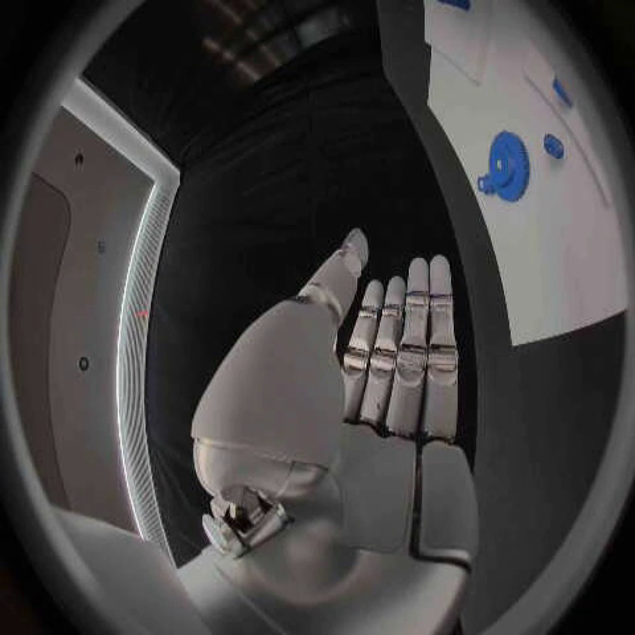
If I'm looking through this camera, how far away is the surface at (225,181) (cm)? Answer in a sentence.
The surface at (225,181) lies at roughly 98.8 cm from the camera.
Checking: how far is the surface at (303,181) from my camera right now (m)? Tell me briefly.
The surface at (303,181) sits 0.803 m from the camera.
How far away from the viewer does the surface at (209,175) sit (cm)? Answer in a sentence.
The distance from the camera to the surface at (209,175) is 106.5 cm.
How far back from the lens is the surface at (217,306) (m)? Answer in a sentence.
Looking through the camera, the surface at (217,306) is about 0.873 m away.
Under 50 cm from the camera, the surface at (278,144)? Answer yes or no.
no
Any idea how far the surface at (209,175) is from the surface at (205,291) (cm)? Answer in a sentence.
The actual distance between the surface at (209,175) and the surface at (205,291) is close to 79.5 cm.
